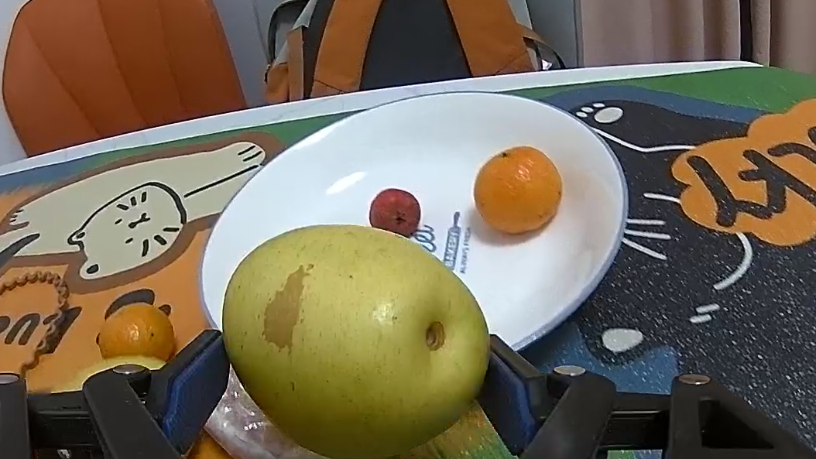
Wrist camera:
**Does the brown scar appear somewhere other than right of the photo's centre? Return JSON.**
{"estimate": "yes"}

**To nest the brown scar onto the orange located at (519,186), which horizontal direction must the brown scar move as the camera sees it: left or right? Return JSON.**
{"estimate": "right"}

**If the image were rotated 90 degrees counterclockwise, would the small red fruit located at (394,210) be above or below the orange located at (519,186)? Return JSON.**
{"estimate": "below"}

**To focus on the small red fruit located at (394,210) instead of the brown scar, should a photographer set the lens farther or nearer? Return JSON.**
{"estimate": "farther"}

